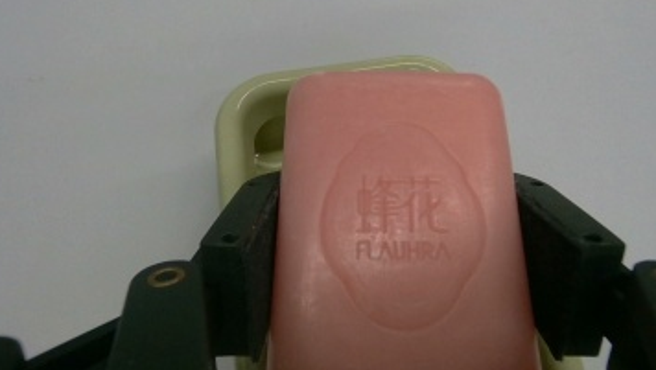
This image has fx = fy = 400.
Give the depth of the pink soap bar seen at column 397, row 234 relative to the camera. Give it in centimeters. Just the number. 6.9
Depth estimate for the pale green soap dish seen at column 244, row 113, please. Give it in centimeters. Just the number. 12.7
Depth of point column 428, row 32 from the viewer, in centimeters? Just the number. 18.0
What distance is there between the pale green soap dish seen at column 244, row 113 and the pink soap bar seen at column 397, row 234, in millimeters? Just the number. 76
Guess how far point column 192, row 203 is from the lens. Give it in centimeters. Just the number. 14.6
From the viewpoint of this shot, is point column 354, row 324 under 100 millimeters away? yes
